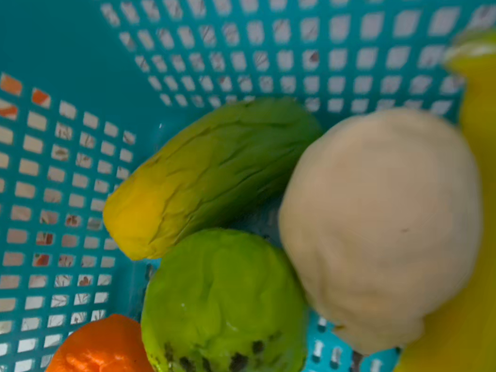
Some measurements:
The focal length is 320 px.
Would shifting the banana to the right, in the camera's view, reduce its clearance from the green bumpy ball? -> no
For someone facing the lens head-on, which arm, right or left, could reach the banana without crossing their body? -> left
